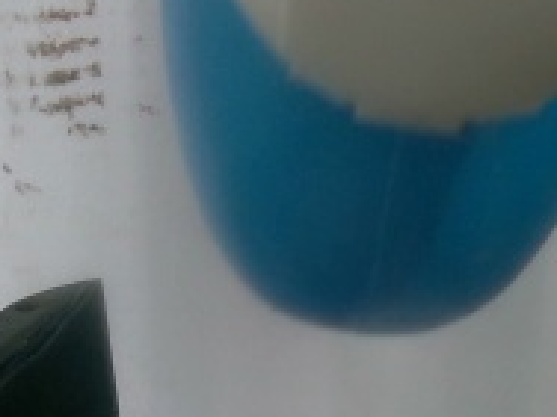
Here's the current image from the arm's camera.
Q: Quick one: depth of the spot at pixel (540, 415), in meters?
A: 0.274m
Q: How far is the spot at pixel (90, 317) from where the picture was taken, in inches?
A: 3.6in
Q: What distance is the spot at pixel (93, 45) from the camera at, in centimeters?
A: 27.1cm
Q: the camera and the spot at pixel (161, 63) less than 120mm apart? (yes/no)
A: No
